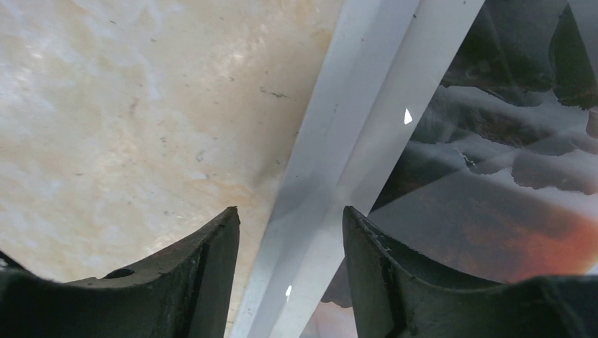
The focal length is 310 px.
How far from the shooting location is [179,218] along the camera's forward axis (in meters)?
0.179

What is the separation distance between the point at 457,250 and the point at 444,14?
4.54 inches

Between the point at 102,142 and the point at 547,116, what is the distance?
0.669ft

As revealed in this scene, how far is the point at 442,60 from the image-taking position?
0.120 meters

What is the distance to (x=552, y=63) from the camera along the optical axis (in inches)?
4.43

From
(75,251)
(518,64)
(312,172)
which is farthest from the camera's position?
(75,251)

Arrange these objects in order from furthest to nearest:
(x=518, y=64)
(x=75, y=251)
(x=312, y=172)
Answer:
(x=75, y=251), (x=312, y=172), (x=518, y=64)

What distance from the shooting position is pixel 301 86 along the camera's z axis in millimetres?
132

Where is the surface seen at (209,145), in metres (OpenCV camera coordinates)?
(-0.044, -0.011, 0.153)

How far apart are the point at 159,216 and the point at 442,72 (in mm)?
163

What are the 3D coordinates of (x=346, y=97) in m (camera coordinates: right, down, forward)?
(0.020, -0.030, 0.132)

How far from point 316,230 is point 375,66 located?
0.090 meters

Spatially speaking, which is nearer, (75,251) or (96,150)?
(96,150)

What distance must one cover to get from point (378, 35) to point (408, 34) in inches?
0.44

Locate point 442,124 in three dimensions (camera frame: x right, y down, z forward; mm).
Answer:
(61, -19, 132)

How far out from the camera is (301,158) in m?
0.149

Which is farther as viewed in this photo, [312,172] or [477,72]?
[312,172]

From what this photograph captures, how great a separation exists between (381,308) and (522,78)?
0.101m

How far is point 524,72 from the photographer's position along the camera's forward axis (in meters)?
0.116

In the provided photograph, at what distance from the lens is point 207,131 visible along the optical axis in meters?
0.149

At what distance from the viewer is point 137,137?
0.156 metres

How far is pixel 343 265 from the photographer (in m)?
0.180
